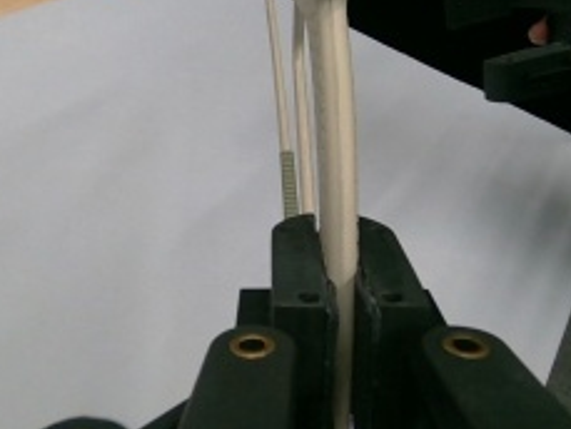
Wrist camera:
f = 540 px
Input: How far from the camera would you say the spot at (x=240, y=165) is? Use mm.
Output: 388 millimetres
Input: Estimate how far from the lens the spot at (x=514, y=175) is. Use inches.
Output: 17.4 inches
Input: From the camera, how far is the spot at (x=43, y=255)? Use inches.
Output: 12.0 inches
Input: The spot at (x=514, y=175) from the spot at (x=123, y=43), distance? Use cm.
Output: 34.6 centimetres
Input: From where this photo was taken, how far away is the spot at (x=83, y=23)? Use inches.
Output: 18.7 inches
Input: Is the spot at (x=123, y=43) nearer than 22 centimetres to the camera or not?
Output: Nope
